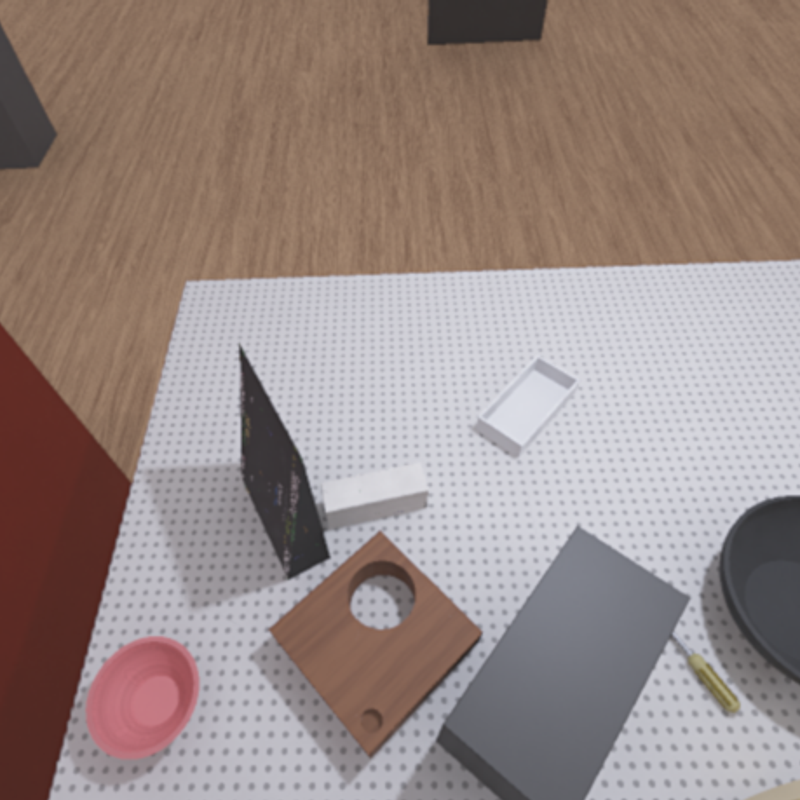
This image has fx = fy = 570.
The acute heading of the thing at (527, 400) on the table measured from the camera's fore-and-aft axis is 41°.
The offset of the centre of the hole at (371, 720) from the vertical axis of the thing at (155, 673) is 165 mm.
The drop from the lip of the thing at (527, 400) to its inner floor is 21 mm.
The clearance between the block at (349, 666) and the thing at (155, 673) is 56 mm.
